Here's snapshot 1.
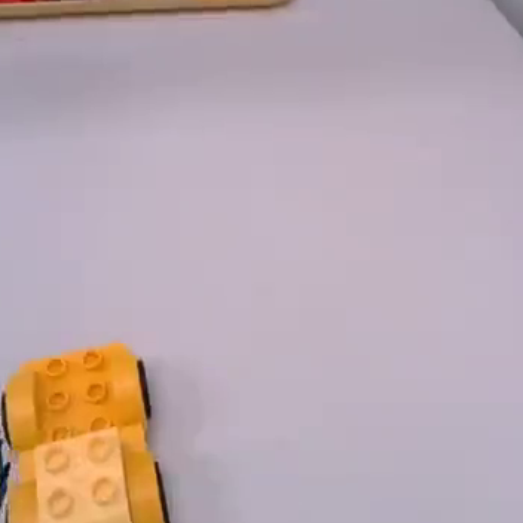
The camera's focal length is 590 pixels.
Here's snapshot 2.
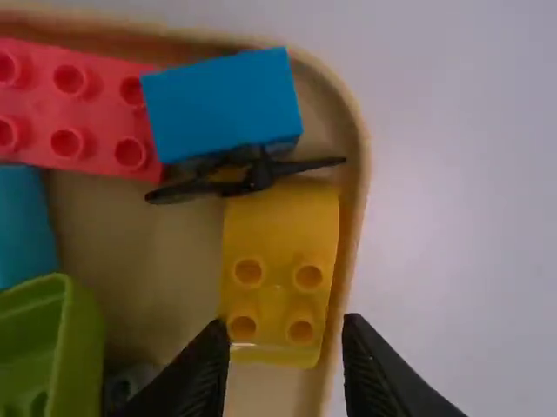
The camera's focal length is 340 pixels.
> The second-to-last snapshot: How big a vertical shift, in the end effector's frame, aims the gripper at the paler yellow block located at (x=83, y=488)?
11.2cm down
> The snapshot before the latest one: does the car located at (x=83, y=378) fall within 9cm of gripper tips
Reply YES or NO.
NO
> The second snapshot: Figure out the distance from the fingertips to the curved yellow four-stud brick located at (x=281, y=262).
around 2.1cm
